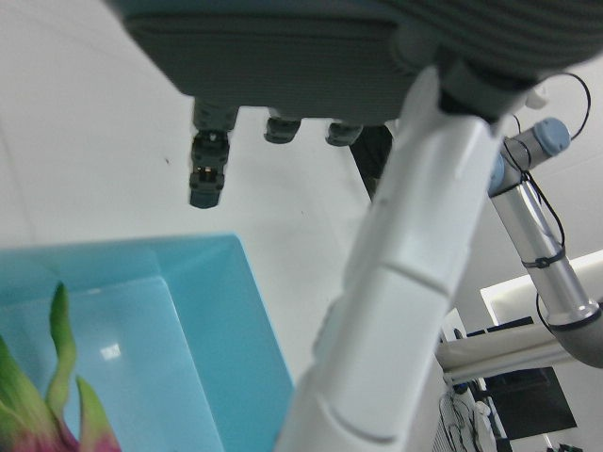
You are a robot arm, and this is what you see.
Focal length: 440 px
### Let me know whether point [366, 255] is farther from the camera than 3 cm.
Yes.

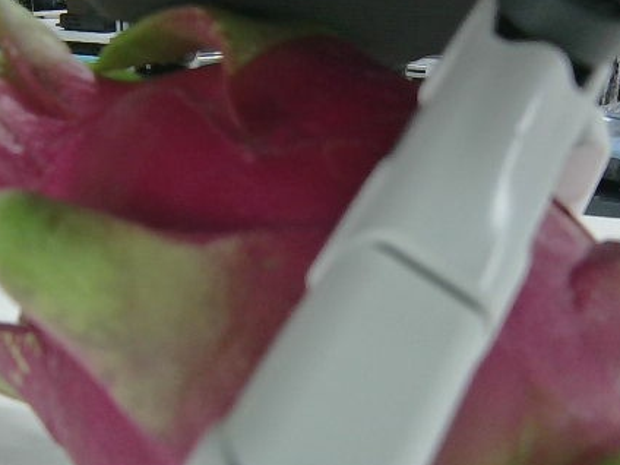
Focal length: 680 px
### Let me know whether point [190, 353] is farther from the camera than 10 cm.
No.

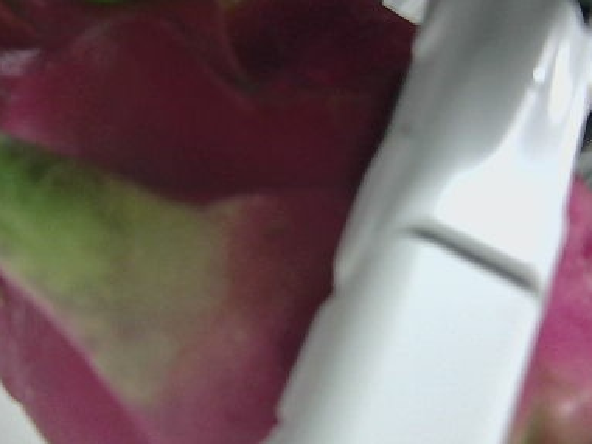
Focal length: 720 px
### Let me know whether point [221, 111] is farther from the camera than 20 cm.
No.

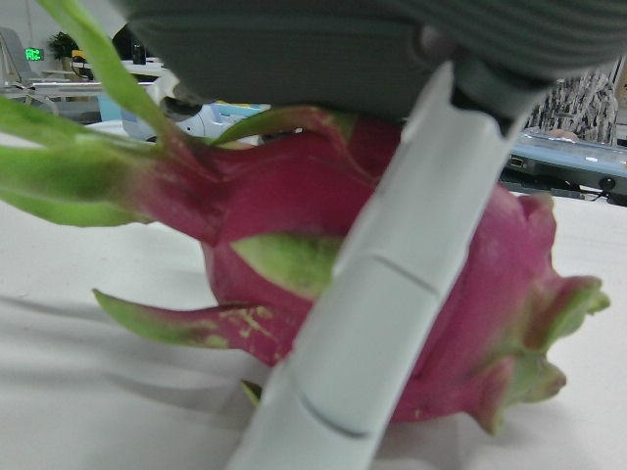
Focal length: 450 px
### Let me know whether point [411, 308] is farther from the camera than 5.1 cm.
Yes.

